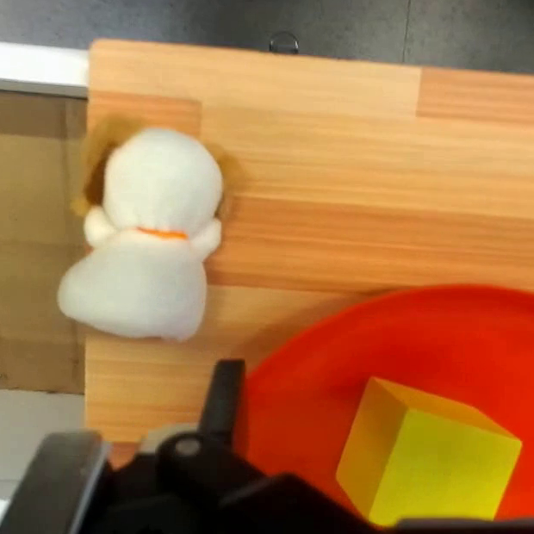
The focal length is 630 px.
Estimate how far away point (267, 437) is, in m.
0.25
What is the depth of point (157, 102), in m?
0.23
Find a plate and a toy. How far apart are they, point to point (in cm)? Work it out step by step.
Plate: at (494, 339), depth ≈ 24.2 cm
Toy: at (145, 259), depth ≈ 20.7 cm
Offset across the image ≈ 12.7 cm
Depth offset = 24.2 - 20.7 = 3.5 cm
Distance = √(offset across the image² + depth offset²) = √(12.7² + 3.5²) = 13.2 cm
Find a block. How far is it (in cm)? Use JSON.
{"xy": [447, 457], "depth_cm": 19.8}
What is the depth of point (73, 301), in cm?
20.9
